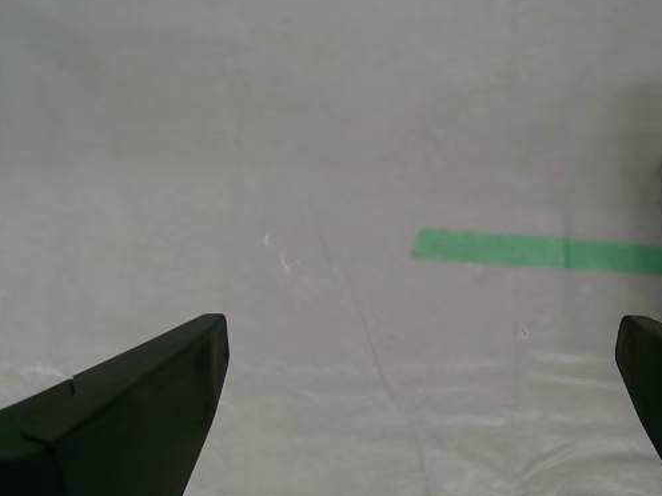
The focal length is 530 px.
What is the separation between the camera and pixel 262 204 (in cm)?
32.1

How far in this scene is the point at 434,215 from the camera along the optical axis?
317mm

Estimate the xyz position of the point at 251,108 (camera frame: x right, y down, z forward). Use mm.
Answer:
(-49, -87, 332)

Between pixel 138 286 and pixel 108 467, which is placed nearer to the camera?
pixel 108 467

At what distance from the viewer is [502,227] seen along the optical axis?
31.4 cm

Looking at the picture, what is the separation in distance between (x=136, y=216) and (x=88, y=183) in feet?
0.121

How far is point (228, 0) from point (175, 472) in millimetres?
330

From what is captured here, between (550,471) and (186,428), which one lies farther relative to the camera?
(550,471)

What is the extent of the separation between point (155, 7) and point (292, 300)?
0.212 meters

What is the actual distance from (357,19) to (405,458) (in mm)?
274

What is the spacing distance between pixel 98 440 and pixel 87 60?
0.333 m

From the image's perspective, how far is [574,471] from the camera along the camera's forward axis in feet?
0.946

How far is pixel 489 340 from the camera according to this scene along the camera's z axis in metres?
0.302

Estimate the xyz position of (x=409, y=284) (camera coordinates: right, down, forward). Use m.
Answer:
(0.047, 0.022, 0.309)

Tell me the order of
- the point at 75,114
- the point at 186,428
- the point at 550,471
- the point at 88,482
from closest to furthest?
the point at 88,482 < the point at 186,428 < the point at 550,471 < the point at 75,114

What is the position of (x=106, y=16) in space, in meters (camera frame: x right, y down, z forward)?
(-0.144, -0.149, 0.347)

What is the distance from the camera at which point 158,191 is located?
1.063 feet

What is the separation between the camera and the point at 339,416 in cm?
29.6

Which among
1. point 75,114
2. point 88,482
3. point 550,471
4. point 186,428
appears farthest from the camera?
point 75,114

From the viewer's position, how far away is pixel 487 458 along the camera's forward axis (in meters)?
0.290

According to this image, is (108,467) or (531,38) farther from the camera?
(531,38)

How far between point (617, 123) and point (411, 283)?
172 mm

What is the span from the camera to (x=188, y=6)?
0.347 m
